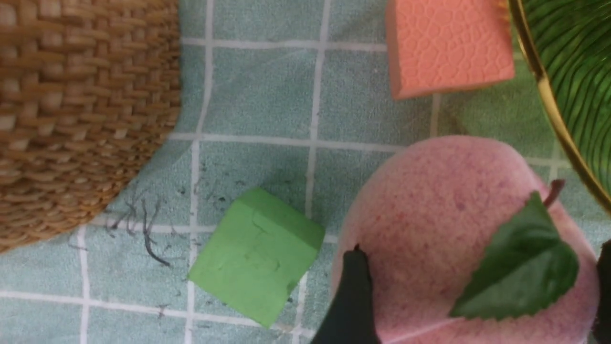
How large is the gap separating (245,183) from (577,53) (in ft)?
0.45

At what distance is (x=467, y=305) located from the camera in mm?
98

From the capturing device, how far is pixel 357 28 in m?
0.17

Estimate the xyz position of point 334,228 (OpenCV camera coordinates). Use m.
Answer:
(0.008, 0.020, 0.178)

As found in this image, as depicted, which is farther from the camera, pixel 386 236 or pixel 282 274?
pixel 282 274

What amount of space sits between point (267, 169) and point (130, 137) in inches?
2.10

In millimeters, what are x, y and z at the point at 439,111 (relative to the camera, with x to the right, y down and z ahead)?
(49, -27, 170)

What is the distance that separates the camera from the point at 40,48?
0.10m

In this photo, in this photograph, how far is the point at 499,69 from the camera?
0.447ft

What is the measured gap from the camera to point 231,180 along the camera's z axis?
0.18 metres

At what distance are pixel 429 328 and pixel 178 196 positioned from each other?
11.8 cm

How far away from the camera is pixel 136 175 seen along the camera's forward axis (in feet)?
0.59

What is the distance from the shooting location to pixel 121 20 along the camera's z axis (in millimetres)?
130

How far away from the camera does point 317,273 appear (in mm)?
181

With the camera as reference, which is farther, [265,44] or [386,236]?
[265,44]

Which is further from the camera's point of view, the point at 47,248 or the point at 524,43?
the point at 47,248

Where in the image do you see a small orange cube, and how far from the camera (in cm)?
(446, 45), 13.6 cm

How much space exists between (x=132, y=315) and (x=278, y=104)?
4.37 inches
